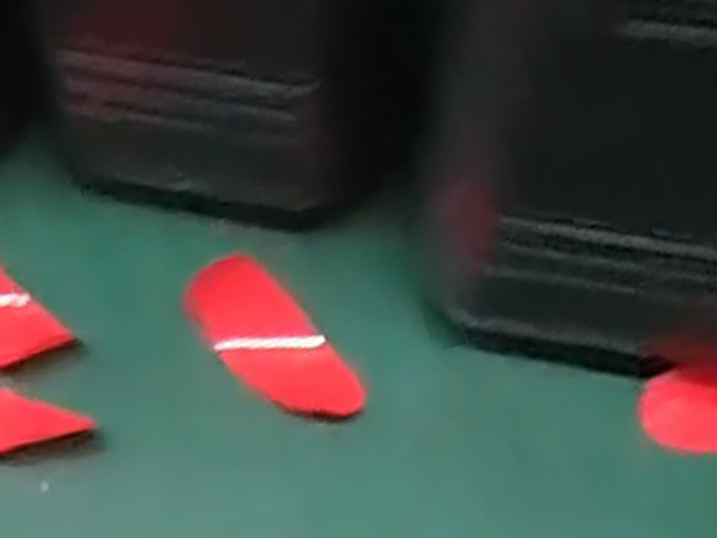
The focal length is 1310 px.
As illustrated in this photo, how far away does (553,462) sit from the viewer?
25.4 cm

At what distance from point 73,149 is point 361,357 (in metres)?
0.077

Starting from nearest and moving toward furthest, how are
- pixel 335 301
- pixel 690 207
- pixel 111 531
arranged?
pixel 690 207 < pixel 111 531 < pixel 335 301

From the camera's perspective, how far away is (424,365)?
0.262 metres

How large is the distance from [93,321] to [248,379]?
0.035 meters

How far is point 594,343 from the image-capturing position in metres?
0.252

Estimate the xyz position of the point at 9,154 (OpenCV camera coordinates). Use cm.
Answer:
(-7.5, -2.5, 27.9)

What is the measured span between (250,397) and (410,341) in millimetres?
34

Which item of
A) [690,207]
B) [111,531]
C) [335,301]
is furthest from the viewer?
[335,301]

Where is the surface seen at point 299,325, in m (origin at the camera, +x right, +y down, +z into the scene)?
(-0.012, 0.011, 0.263)

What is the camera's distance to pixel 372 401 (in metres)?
0.258

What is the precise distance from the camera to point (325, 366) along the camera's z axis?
0.260 metres

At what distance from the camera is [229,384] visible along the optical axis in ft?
0.846

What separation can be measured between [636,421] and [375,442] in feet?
0.165

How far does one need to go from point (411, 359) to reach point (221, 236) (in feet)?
0.156

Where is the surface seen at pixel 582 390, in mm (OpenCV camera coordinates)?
(43, 24, 261)

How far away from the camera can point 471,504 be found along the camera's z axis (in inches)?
9.82

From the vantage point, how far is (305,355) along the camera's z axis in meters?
0.262

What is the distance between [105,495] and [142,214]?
0.063m

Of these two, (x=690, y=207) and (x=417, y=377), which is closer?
(x=690, y=207)

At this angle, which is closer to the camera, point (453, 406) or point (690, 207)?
point (690, 207)

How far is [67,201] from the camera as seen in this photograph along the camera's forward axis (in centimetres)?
27.4
